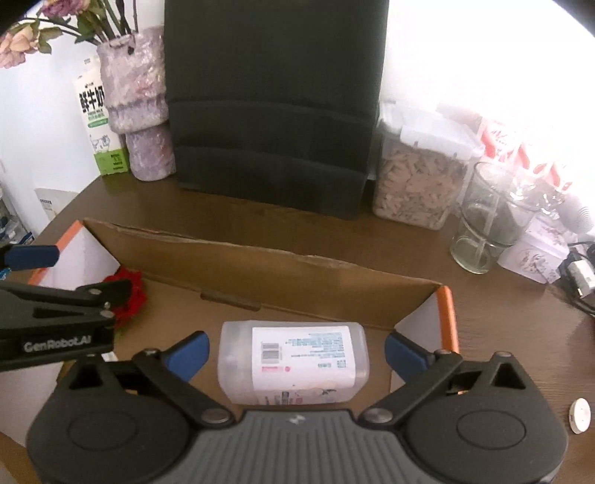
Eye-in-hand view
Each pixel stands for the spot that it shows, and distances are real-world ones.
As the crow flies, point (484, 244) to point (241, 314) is 10.4 inches.
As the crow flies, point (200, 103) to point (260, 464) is 13.4 inches.
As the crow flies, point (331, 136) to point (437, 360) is 9.5 inches.
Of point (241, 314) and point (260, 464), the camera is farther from point (241, 314).
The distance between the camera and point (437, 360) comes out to 3.3 inches.
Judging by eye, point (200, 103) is 10.6 inches from the camera.
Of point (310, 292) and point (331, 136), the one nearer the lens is point (310, 292).
